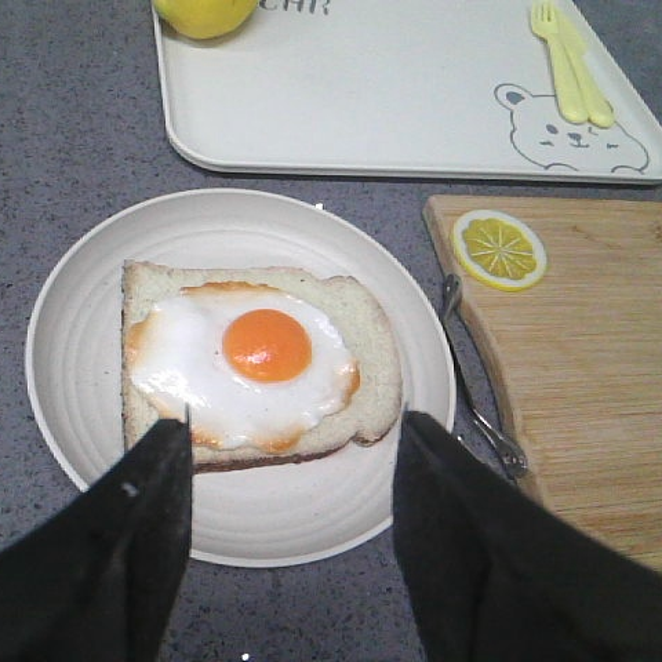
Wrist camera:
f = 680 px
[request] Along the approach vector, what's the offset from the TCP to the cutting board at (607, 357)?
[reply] Roughly 24.1 centimetres ahead of the tips.
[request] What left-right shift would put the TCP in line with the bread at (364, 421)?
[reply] My estimate is 3.8 centimetres right.
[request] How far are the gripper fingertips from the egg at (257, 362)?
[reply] Approximately 19.5 centimetres.
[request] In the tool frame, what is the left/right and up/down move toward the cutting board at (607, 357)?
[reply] You'd move 17.7 centimetres right and 8.8 centimetres down.
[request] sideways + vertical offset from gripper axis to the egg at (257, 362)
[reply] Go 1.2 centimetres left and 6.2 centimetres down.
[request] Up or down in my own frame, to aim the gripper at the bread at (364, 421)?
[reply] It's down in the gripper's frame.
